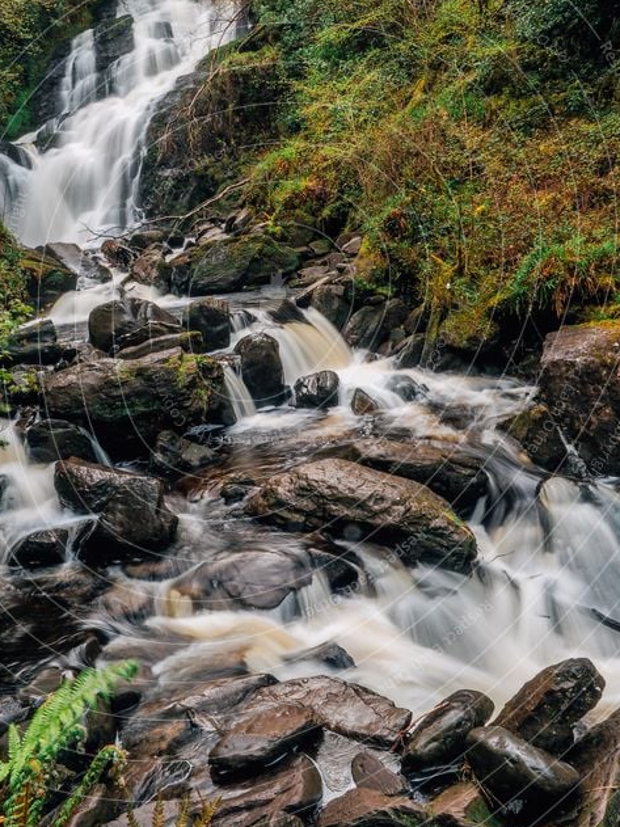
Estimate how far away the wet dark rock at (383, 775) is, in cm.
306.2
